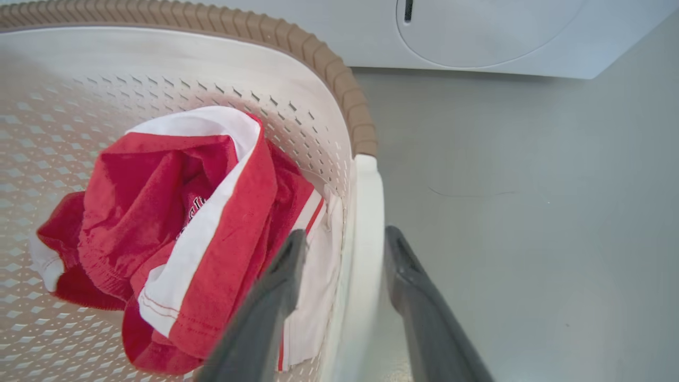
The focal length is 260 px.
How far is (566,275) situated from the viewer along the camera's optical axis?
0.202 m

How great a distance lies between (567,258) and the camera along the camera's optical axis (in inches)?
8.03

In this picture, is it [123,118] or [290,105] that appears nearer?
[290,105]

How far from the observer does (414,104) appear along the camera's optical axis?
9.65 inches

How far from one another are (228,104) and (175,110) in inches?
1.98

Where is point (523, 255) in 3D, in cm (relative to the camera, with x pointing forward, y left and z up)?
(21.0, -15.2, -3.7)

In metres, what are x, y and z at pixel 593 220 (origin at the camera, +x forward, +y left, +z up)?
(0.204, -0.207, -0.009)

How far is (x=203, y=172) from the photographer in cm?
19.0

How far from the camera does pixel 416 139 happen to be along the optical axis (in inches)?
9.44

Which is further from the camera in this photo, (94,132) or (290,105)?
(94,132)

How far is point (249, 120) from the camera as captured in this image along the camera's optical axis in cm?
17.1

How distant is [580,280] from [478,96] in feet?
0.582

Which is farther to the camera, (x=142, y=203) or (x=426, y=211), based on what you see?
(x=426, y=211)

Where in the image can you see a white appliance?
(478, 37)

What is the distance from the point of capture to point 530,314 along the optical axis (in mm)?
203

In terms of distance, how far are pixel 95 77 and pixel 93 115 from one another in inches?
1.66

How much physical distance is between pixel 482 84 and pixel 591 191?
131 millimetres

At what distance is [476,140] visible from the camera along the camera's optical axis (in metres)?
0.230
